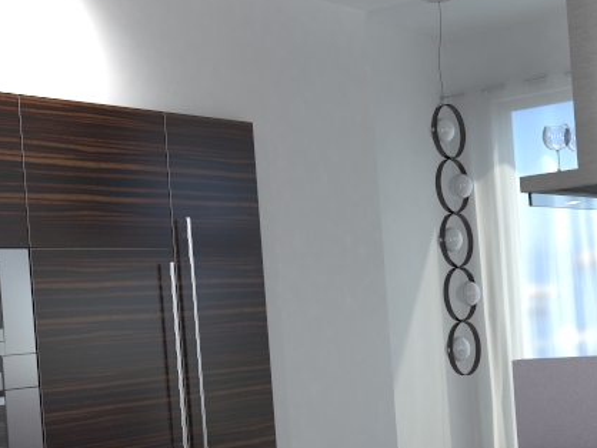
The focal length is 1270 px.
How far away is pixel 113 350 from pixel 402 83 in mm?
4184

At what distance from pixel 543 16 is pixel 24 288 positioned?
5032mm

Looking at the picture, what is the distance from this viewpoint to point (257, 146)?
619 cm

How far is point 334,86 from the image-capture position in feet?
22.1

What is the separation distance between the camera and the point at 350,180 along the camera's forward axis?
22.2 feet

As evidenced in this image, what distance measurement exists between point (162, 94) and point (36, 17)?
728mm

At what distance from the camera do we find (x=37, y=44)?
518 centimetres

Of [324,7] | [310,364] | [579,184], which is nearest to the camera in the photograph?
[579,184]

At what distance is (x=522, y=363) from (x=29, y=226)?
2167mm

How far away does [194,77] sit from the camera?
589 centimetres

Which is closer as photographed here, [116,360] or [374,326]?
[116,360]

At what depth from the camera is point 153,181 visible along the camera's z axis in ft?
18.1

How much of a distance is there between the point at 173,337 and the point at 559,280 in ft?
12.8

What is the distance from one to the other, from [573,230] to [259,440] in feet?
11.4

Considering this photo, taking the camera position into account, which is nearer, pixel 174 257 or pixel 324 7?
pixel 174 257

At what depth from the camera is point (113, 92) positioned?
5475 mm

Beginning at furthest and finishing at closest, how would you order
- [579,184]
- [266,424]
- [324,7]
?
[324,7]
[266,424]
[579,184]

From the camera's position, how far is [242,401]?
19.0 feet

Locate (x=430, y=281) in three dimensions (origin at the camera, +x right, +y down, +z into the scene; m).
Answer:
(0.93, 0.41, 8.87)

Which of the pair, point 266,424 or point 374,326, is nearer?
point 266,424

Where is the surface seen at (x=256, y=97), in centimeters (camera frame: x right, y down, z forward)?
(-20, -61, 622)

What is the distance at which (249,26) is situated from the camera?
6236 mm

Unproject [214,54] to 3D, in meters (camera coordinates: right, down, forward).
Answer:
(-0.39, -0.78, 6.02)
